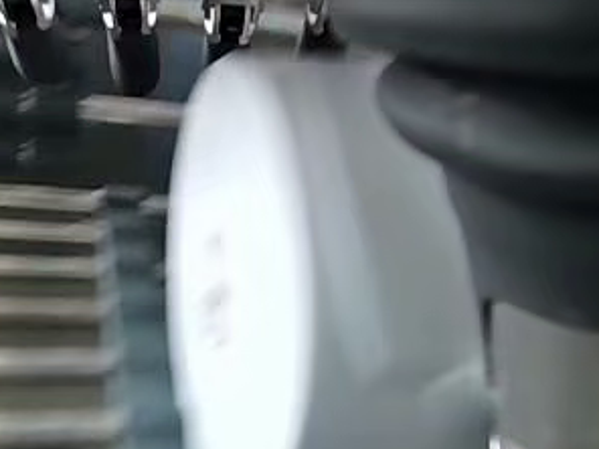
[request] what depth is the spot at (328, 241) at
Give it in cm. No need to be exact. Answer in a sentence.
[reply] Measured from the camera, the spot at (328, 241) is 9 cm away.
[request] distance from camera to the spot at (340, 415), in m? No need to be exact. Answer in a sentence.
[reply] From the lens, the spot at (340, 415) is about 0.08 m away.
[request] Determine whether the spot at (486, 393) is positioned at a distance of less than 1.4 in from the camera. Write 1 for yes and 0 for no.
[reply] 0
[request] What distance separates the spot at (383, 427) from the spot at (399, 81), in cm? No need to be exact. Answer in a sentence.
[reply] In the real scene, the spot at (383, 427) and the spot at (399, 81) are separated by 5 cm, point to point.
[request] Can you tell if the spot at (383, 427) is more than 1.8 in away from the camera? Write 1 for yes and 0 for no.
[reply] 1
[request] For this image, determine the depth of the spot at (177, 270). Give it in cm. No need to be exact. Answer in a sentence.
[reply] The spot at (177, 270) lies at roughly 14 cm from the camera.
